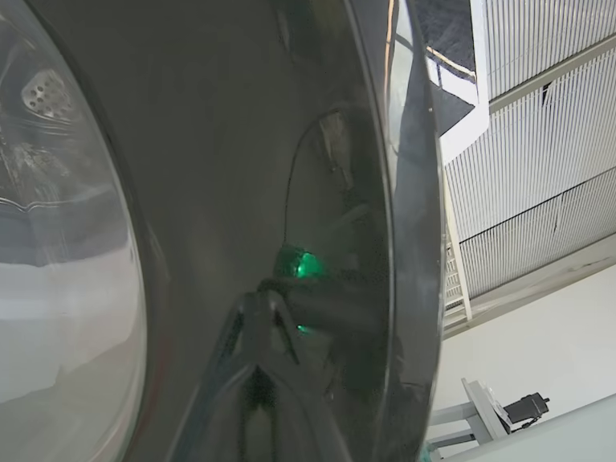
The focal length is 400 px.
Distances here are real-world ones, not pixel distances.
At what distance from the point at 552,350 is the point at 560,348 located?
3.8 centimetres

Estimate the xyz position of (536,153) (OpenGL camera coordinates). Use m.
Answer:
(0.905, 0.311, -1.642)

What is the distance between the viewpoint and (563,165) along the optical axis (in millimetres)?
1732

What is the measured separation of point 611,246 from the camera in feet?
7.024

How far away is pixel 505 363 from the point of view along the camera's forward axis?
1.949 metres

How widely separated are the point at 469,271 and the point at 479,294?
0.246 meters

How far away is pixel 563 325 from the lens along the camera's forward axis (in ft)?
6.456

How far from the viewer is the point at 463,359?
202.8cm

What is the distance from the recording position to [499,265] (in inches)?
82.38

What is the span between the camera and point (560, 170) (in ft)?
5.759

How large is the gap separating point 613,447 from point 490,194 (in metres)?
0.980

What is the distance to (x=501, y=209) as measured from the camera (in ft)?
5.925

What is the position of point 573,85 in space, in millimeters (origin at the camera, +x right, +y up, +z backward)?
(950, 524, -1476)

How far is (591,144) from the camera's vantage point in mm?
1699

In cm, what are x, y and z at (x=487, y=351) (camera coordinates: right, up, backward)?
(87.5, -59.3, -201.3)
